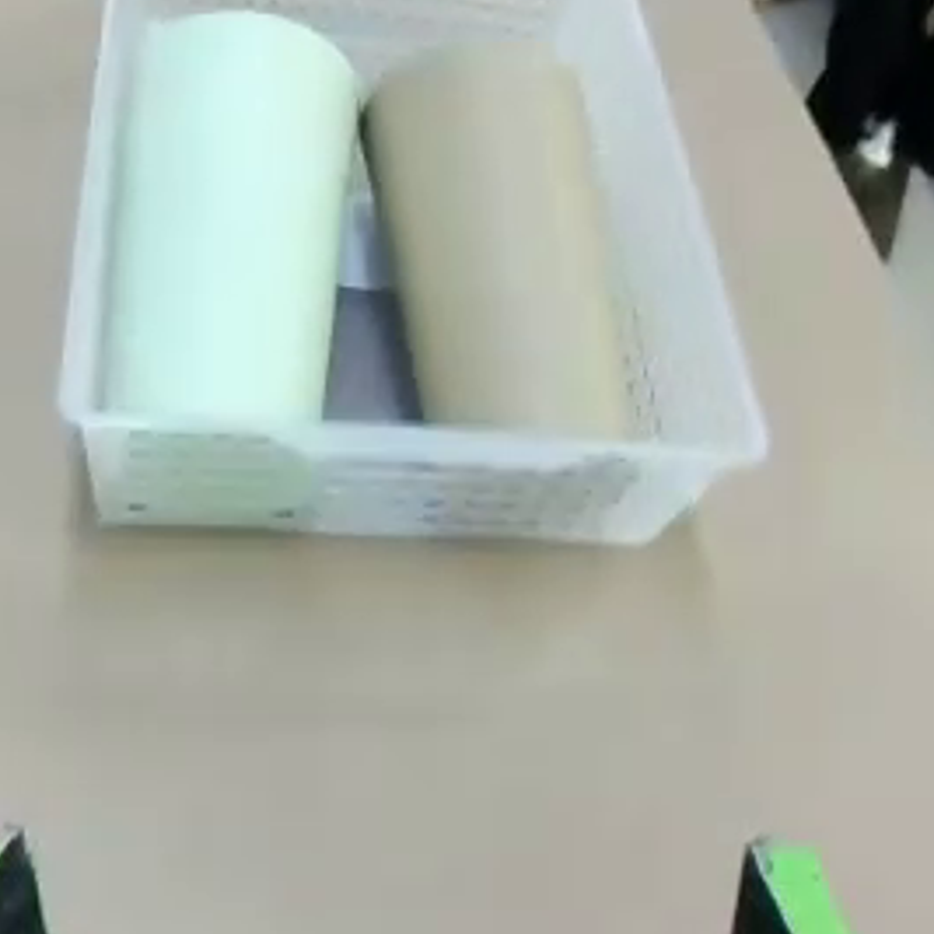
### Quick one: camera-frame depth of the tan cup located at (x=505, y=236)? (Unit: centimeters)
Approx. 40.7cm.

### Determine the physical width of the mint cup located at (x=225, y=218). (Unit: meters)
Approx. 0.073m.

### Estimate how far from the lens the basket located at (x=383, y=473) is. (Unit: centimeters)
Approx. 38.3cm.

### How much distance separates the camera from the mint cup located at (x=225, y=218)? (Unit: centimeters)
Approx. 38.7cm.

